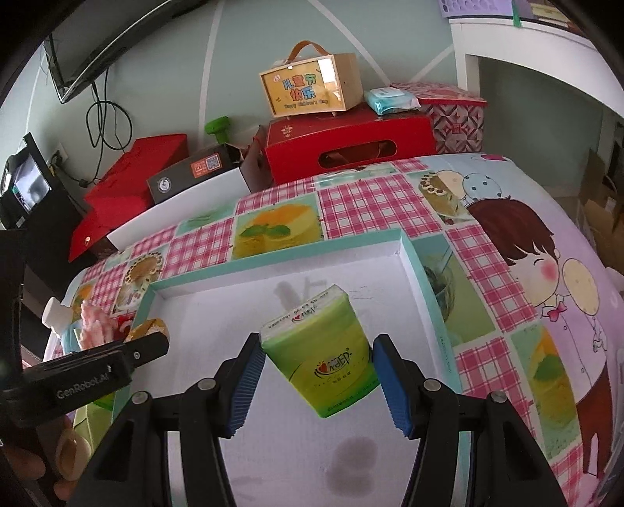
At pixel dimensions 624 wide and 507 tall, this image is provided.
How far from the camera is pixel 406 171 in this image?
300mm

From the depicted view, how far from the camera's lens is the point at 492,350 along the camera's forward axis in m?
0.139

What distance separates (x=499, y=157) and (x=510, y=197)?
0.145 metres

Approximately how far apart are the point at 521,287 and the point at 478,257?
5.4 cm

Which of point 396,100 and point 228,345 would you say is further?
point 396,100

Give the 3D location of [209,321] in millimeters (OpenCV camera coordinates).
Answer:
(-107, 46, 220)

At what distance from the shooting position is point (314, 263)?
0.736 ft

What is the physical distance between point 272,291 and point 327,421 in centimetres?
12.8

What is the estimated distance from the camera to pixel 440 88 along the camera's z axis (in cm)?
40.8

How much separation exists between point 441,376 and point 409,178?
0.826 ft

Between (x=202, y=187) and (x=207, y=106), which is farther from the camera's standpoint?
(x=207, y=106)

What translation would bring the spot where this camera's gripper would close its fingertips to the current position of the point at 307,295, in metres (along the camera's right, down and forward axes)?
(-0.009, -0.018, 0.083)

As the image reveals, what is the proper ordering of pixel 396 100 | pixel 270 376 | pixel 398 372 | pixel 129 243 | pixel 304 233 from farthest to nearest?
1. pixel 129 243
2. pixel 396 100
3. pixel 304 233
4. pixel 270 376
5. pixel 398 372

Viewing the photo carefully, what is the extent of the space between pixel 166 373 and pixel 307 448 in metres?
0.157

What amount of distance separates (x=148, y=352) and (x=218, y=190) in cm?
33.6

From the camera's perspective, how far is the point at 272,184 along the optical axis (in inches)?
17.77

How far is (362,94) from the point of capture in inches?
16.80

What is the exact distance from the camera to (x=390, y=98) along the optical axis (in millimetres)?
361

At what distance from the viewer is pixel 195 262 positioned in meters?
0.289

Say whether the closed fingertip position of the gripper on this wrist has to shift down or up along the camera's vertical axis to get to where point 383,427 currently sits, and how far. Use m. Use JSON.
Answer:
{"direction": "down", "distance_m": 0.064}

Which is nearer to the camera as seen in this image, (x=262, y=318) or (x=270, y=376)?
(x=270, y=376)

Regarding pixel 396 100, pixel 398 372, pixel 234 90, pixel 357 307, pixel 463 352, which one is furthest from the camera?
pixel 234 90

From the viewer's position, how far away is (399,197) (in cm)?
26.9

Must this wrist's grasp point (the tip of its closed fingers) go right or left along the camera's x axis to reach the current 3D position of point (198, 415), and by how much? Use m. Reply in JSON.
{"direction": "left", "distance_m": 0.037}

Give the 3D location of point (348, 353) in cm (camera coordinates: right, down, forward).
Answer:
(1.5, 3.8, 11.0)

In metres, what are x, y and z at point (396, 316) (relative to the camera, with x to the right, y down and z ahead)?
(0.062, 0.033, 0.178)

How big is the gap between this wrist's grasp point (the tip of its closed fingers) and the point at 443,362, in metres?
0.085
